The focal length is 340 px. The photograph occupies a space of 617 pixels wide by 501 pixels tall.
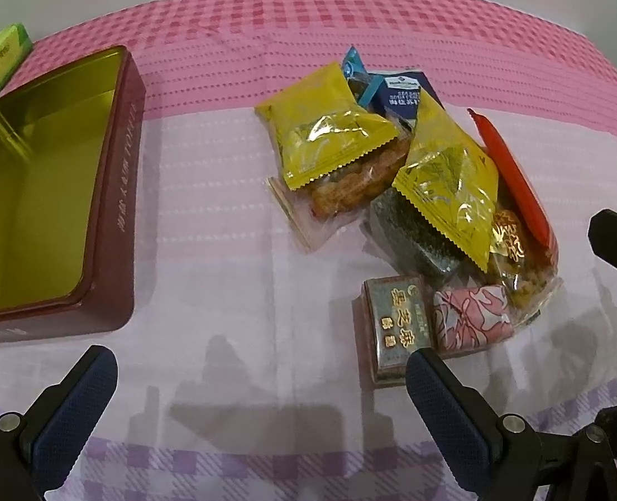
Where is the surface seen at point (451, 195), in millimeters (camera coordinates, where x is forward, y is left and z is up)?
(164, -74, 28)

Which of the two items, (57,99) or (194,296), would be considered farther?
(57,99)

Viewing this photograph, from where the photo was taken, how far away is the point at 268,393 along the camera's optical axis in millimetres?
161

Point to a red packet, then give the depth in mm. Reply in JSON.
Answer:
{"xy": [512, 181], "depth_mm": 179}

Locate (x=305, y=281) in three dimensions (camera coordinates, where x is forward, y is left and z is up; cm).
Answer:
(18.8, 0.1, -1.7)

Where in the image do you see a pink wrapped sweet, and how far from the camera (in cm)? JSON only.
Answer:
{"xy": [470, 320], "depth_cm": 15.5}

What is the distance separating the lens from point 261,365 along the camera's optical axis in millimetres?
167

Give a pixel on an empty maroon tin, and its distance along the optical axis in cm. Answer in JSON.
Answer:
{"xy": [15, 200], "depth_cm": 21.1}

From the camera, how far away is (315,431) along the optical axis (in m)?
0.152

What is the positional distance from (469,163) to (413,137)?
0.116 ft

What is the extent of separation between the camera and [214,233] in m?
0.200

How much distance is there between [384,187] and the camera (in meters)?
0.193

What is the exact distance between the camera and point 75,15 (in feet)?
1.150

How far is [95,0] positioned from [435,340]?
59.7 centimetres

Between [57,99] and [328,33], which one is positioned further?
[328,33]

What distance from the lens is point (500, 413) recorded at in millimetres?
155

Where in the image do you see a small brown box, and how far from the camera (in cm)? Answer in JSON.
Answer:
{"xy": [395, 326], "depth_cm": 15.4}

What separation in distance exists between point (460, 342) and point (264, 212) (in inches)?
5.27

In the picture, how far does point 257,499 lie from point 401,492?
7.2 centimetres

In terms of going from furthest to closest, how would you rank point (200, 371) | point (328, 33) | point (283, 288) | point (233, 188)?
point (328, 33), point (233, 188), point (283, 288), point (200, 371)

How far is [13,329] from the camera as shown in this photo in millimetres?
139
